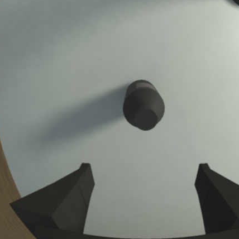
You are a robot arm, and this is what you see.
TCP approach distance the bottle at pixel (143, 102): 0.13 m
